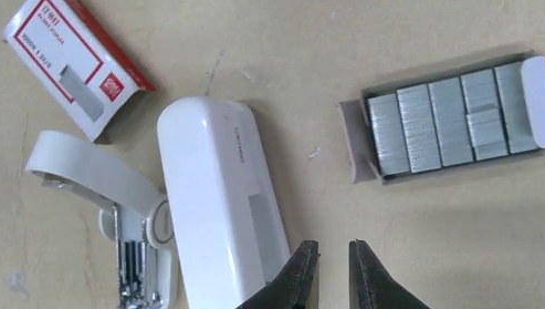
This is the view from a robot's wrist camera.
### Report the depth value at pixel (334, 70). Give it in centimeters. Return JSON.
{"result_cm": 21}

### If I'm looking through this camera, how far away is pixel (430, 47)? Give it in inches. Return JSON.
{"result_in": 8}

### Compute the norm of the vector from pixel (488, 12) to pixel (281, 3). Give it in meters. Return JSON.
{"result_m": 0.09}

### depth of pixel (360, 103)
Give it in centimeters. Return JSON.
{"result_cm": 20}

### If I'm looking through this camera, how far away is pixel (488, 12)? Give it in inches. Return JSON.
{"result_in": 7}

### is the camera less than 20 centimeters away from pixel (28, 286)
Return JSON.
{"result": false}

